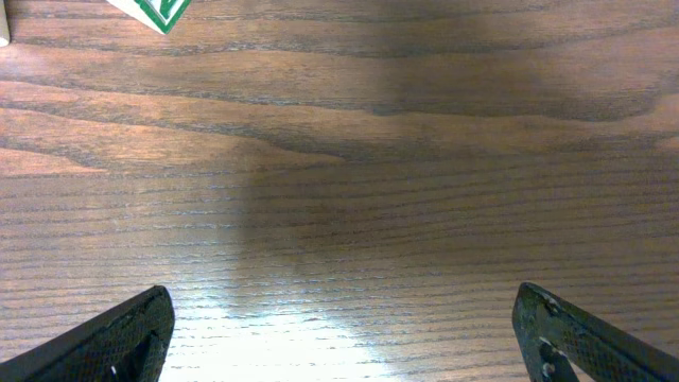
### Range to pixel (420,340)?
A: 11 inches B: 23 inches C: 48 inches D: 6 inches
D

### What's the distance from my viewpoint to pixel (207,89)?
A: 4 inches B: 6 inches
B

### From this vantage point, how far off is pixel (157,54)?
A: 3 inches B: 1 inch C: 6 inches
C

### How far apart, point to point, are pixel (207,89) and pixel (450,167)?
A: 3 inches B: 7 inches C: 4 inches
C

